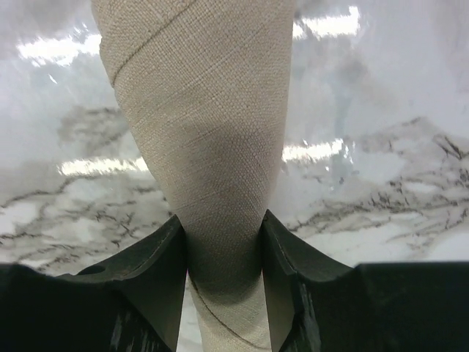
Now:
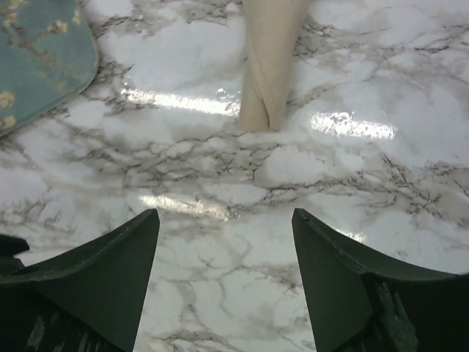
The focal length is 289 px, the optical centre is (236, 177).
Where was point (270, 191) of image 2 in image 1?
hidden
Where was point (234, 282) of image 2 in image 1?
out of view
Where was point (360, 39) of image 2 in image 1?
out of view
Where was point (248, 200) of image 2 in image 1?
hidden
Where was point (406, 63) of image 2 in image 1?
out of view
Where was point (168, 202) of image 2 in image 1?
hidden
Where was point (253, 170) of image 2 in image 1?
hidden
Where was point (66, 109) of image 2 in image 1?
out of view
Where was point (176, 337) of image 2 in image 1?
out of view
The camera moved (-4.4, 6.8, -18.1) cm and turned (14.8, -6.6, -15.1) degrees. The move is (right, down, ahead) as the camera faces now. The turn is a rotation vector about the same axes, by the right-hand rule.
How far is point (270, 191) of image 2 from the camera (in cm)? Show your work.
Match in image 1: hidden, so can't triangulate
Depth by eye ≈ 33.5 cm
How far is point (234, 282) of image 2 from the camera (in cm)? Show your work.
Match in image 1: out of view, so can't triangulate
Depth by eye ≈ 36.3 cm
